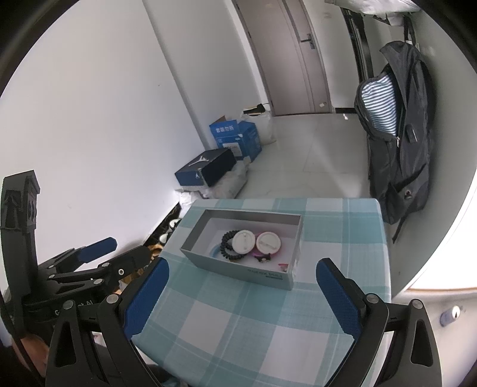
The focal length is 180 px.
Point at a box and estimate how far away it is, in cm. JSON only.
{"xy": [206, 170], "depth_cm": 105.1}
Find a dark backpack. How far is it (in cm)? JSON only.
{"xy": [388, 123], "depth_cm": 27.5}
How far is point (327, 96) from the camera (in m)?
1.808
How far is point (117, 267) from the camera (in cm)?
11.3
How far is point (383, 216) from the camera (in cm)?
40.9
